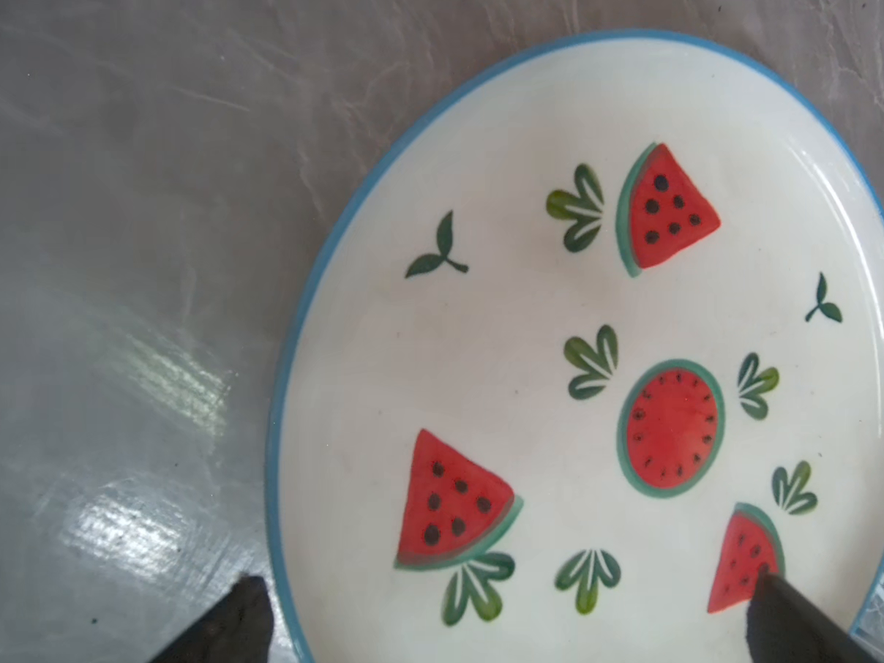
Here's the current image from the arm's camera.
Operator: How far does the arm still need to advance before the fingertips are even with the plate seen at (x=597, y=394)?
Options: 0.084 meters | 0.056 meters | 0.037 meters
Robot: 0.056 meters
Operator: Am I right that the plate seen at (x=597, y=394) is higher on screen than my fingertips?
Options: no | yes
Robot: yes
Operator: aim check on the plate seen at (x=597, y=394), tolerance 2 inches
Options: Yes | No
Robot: Yes
